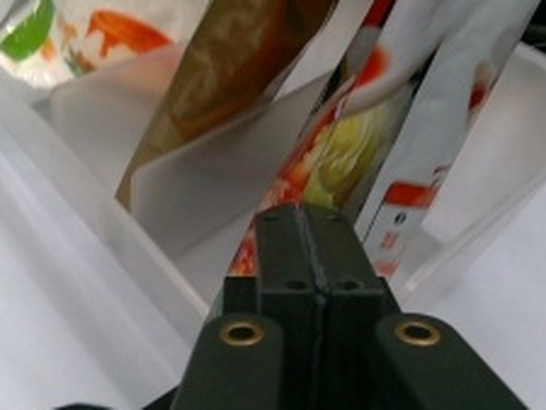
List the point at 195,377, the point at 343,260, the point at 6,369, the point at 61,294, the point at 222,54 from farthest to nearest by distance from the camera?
the point at 61,294, the point at 6,369, the point at 222,54, the point at 343,260, the point at 195,377

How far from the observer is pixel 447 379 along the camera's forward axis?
0.062 m

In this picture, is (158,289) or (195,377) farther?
(158,289)

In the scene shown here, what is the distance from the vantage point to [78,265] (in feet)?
0.697

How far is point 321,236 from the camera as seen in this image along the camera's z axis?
9.6 cm

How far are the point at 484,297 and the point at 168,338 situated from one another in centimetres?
13.5

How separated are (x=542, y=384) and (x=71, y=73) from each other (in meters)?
0.230

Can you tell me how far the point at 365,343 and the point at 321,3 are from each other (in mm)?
111

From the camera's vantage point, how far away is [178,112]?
17.0 cm

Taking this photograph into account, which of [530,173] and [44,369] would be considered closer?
[44,369]

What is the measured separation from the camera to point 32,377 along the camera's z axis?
7.05 inches

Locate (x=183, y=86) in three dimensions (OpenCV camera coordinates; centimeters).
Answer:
(-2.8, -3.7, 16.4)

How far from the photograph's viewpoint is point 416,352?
0.067m

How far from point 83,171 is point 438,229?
0.161 metres

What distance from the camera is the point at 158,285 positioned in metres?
0.176

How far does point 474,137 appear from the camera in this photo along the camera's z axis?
0.218m

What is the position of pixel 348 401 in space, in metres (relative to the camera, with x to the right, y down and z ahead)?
(0.011, 0.029, 0.078)

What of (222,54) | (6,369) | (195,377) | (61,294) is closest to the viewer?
(195,377)

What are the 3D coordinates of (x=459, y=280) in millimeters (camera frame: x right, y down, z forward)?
(82, 33, 235)

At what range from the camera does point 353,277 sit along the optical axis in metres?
0.081

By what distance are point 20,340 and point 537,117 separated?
0.205 m

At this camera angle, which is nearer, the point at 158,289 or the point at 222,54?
the point at 222,54

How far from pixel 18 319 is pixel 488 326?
187mm
